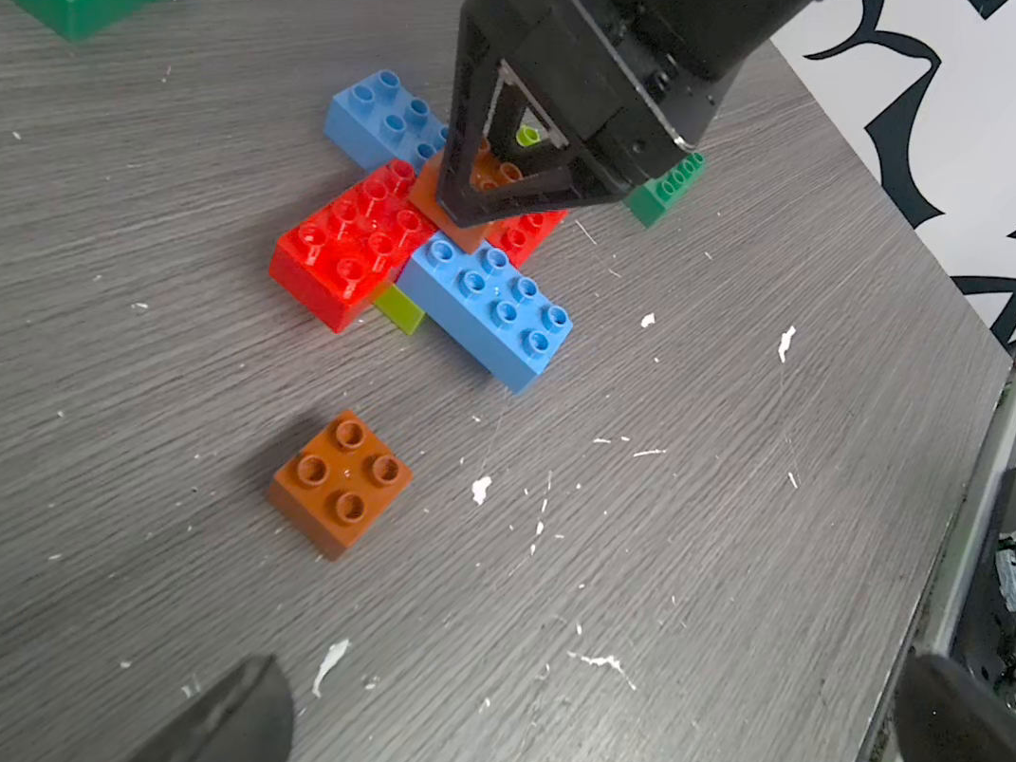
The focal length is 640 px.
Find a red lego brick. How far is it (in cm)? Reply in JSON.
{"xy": [341, 256], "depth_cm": 22.2}
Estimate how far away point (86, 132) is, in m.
0.23
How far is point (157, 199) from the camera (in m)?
0.23
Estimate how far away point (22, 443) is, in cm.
18.1
